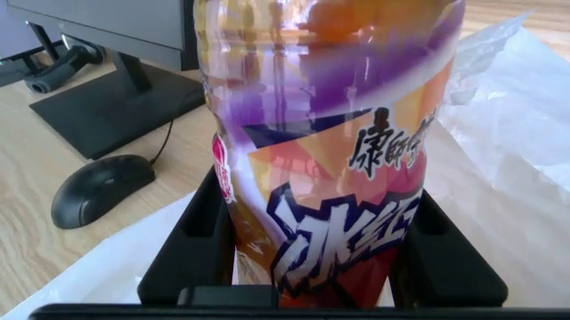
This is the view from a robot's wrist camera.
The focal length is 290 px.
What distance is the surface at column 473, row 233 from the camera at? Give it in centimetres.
20.3 cm, roughly.

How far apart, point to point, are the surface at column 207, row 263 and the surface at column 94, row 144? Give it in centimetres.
Just about 30.4 cm.

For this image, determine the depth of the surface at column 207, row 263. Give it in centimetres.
7.2 cm or so.

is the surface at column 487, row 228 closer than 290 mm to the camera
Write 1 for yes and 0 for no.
1

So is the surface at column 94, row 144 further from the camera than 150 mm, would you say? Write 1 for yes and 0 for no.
1

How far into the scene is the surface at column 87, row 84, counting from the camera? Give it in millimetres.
Looks like 440 mm.

